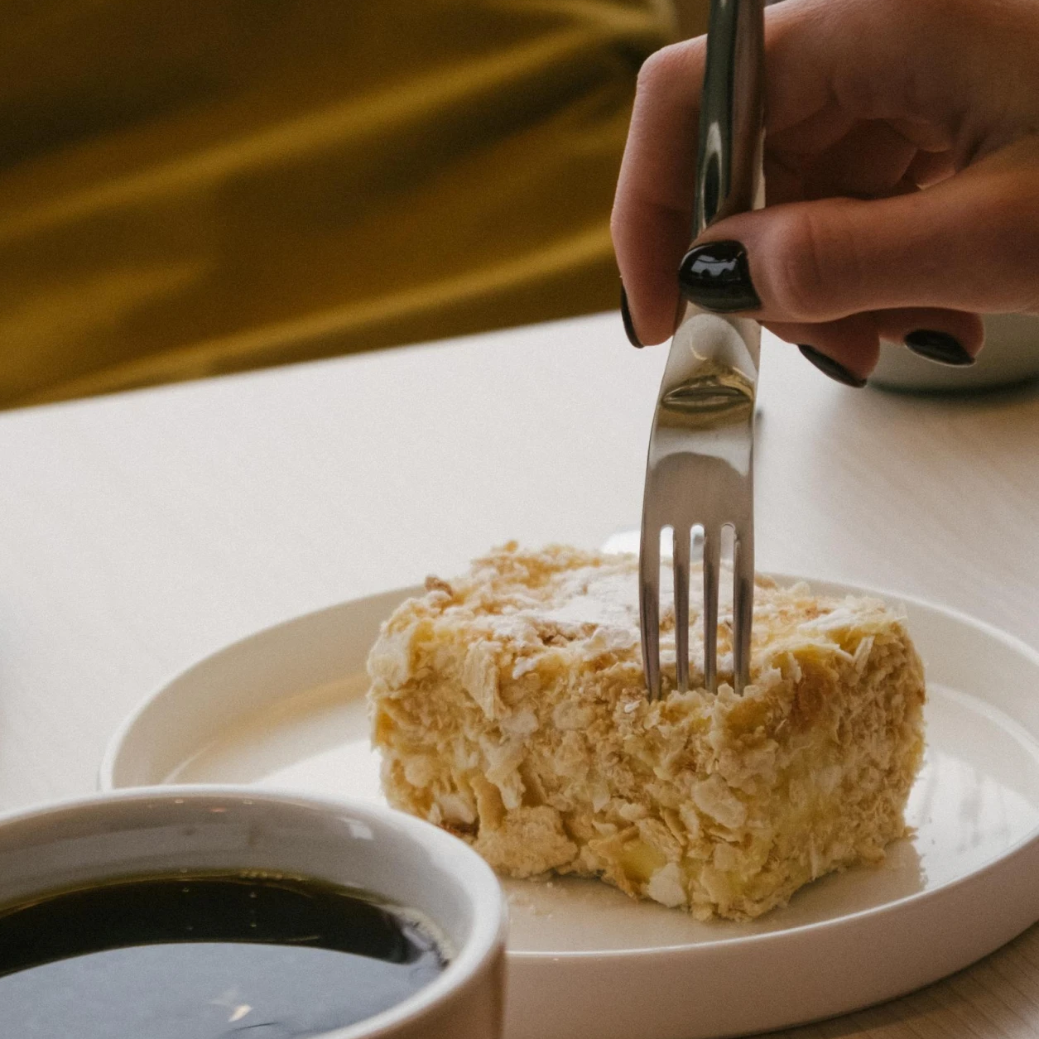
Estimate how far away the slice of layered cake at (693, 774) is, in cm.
89.5
